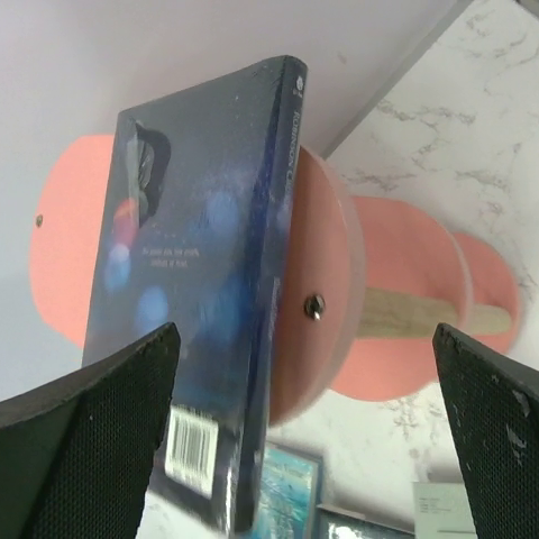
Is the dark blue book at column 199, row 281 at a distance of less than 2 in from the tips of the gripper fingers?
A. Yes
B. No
B. No

